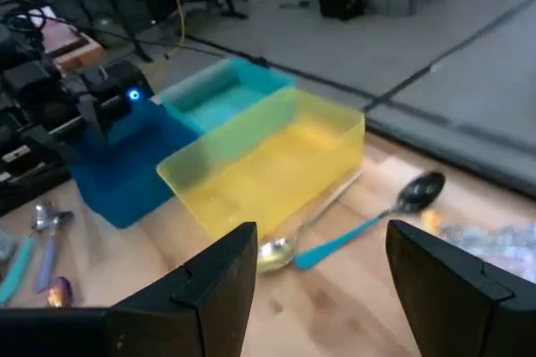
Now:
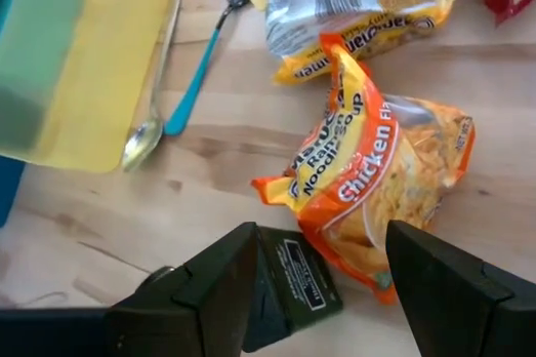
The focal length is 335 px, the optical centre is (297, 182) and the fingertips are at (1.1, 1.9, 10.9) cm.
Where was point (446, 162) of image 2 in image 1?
out of view
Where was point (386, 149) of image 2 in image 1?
out of view
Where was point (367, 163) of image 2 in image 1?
out of view
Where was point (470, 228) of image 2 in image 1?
out of view
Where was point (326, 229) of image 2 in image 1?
out of view
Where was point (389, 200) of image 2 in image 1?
out of view
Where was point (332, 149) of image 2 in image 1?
out of view
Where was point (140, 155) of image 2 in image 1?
[269, 266]
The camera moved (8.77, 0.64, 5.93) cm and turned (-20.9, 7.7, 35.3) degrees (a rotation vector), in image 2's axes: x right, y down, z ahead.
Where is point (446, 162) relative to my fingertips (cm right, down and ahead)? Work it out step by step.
In image 1: out of view, so can't triangulate
Estimated depth ≈ 17.5 cm
Right of the camera = (x − centre x) × depth ÷ focal length = (446 − 297) × 17.5 ÷ 335 = 7.8 cm
Down from the camera = (y − centre y) × depth ÷ focal length = (162 − 182) × 17.5 ÷ 335 = -1.0 cm
From the fingertips = (right, down, depth) − fingertips = (7.8, -1.0, 17.5) − (1.1, 1.9, 10.9) = (6.7, -2.9, 6.6) cm
Between the fingers? no
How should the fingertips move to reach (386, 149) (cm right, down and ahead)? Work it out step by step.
In image 1: out of view, so can't triangulate
Estimated depth ≈ 17.6 cm
Right of the camera = (x − centre x) × depth ÷ focal length = (386 − 297) × 17.6 ÷ 335 = 4.7 cm
Down from the camera = (y − centre y) × depth ÷ focal length = (149 − 182) × 17.6 ÷ 335 = -1.7 cm
From the fingertips = (right, down, depth) − fingertips = (4.7, -1.7, 17.6) − (1.1, 1.9, 10.9) = (3.6, -3.6, 6.7) cm
Between the fingers? no
